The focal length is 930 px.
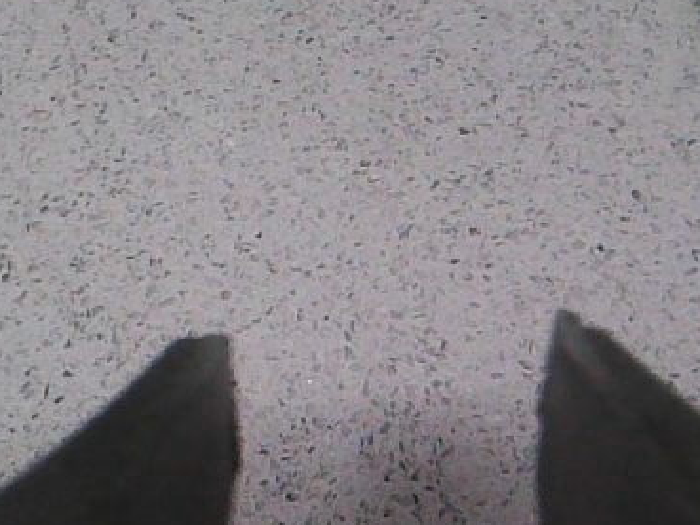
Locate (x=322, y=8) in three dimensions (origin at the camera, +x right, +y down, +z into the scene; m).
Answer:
(-0.009, -0.082, 0.297)

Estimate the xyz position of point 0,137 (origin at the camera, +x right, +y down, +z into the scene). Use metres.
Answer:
(-0.103, -0.037, 0.279)

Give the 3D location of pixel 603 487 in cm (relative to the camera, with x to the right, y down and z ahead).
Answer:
(2.6, 2.3, 9.6)

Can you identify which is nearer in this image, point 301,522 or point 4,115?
point 301,522

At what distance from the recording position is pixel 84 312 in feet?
0.832

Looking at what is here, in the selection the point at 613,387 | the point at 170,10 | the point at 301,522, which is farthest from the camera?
the point at 170,10

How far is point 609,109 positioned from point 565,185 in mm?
31

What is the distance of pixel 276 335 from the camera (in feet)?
0.817

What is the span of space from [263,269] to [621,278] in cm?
9.7

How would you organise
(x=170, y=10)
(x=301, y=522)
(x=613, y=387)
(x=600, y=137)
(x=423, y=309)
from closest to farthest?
(x=613, y=387) < (x=301, y=522) < (x=423, y=309) < (x=600, y=137) < (x=170, y=10)

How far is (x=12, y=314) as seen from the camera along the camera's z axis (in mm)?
254

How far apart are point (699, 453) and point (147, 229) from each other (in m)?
0.201

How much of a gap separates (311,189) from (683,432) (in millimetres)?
188

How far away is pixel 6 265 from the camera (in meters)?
0.261

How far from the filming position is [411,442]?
0.236 meters

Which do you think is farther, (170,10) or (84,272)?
(170,10)

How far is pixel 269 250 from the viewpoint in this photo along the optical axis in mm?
260

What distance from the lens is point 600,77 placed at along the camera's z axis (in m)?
0.282

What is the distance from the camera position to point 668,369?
24.1 cm

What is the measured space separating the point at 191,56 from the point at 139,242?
0.066m

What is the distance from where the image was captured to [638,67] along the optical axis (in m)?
0.283

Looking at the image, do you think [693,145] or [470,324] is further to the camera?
[693,145]

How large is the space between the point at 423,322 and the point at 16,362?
106 millimetres
